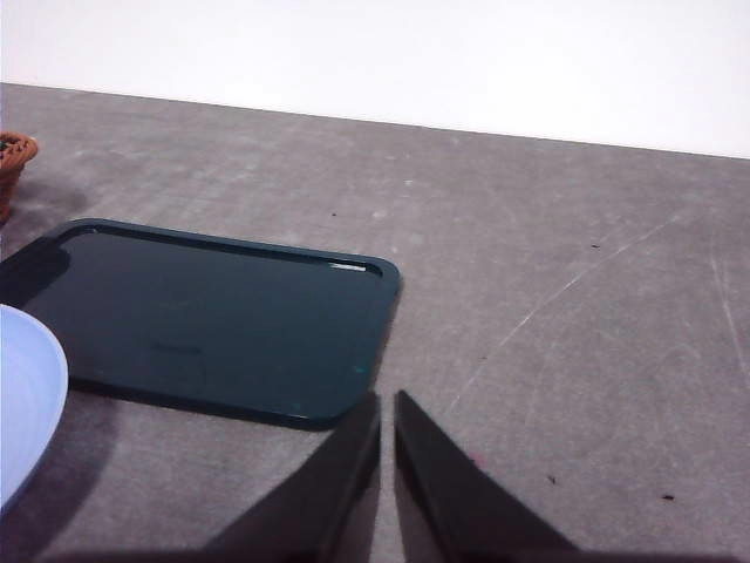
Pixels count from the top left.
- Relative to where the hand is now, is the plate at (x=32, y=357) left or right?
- Left
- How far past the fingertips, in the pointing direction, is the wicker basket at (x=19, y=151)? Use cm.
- Around 30.1cm
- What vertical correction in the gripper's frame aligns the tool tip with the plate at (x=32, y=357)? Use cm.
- 6.3cm down
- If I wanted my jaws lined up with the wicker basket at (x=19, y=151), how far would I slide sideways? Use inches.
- 10.8in to the left
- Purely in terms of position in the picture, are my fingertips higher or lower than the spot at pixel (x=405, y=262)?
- Lower
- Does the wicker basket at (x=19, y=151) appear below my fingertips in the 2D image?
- No
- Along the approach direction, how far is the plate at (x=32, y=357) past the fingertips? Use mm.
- Around 136mm
